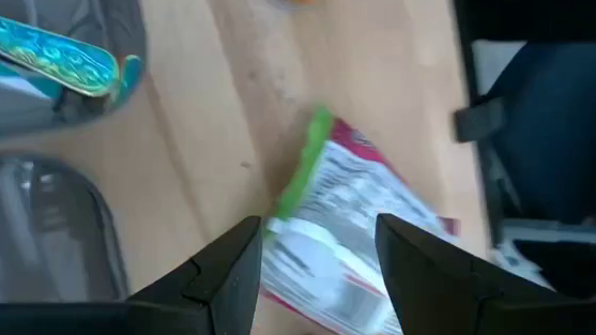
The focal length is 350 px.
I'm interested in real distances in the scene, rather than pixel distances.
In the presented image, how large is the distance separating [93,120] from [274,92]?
9.7 cm

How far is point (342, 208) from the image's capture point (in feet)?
0.643

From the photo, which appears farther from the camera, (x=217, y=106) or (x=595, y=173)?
(x=595, y=173)

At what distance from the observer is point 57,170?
0.157 meters

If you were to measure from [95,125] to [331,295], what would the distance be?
149 mm

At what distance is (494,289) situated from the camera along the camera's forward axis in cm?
6.2

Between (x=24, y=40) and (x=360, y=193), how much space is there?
0.174 metres

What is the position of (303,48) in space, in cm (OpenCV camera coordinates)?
(0.3, -7.2, 21.0)

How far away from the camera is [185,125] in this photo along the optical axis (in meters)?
0.182

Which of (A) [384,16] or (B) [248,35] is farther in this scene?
(A) [384,16]

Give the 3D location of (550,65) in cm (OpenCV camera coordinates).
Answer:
(58.6, -23.6, 81.9)

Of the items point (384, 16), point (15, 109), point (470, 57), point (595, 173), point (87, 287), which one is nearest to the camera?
point (15, 109)

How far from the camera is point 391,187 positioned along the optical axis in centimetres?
21.2

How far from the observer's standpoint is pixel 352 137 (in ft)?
0.697

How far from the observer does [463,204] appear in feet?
0.956

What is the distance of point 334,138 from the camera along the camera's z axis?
8.12 inches

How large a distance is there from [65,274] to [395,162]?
21.1 cm

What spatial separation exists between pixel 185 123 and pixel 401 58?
0.515 ft

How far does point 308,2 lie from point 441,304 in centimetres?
18.1

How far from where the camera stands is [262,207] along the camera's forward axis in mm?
208

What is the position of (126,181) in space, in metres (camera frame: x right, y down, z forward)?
(-0.087, 0.007, 0.171)

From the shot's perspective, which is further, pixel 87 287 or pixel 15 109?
pixel 87 287

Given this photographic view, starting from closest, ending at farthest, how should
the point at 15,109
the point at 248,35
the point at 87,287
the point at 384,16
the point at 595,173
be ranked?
1. the point at 15,109
2. the point at 87,287
3. the point at 248,35
4. the point at 384,16
5. the point at 595,173
